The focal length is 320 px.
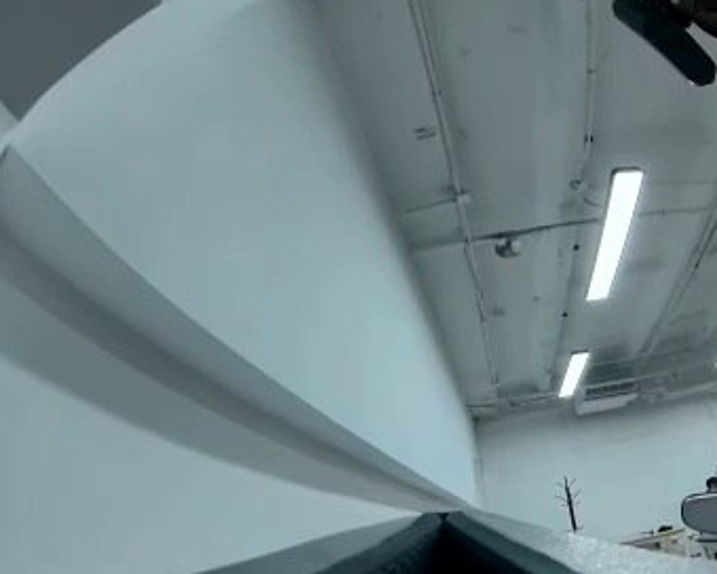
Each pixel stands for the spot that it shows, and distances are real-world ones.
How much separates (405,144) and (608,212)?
1354 mm

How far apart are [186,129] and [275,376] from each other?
519 mm

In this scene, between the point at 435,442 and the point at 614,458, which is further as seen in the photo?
the point at 614,458

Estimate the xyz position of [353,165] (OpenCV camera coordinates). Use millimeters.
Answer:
(-37, -589, 1575)

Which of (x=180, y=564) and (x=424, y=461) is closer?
(x=180, y=564)

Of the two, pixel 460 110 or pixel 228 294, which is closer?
pixel 228 294

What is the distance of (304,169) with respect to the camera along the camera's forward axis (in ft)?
3.487

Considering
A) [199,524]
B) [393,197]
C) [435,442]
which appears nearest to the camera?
[199,524]

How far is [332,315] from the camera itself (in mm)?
1007

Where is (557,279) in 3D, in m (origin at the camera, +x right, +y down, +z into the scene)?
(1.897, -0.142, 2.721)

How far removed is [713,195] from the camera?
187.3 cm

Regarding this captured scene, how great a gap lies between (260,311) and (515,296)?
2.909 m

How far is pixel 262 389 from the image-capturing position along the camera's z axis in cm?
70.7

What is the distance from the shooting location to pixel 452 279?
105.51 inches

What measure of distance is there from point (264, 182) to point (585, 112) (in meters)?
2.084

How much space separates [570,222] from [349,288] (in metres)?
1.878

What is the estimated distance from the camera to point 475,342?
3.336 metres

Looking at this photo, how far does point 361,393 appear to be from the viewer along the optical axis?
1054mm

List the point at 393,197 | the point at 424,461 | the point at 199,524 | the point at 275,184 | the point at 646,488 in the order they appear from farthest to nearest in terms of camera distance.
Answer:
the point at 646,488, the point at 393,197, the point at 424,461, the point at 275,184, the point at 199,524

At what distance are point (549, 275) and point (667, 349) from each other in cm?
322.1

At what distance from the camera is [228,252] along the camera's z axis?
64.3 centimetres

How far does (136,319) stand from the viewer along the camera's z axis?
53.5 cm

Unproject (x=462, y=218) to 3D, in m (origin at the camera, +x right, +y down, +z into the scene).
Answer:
(0.683, -0.481, 2.095)
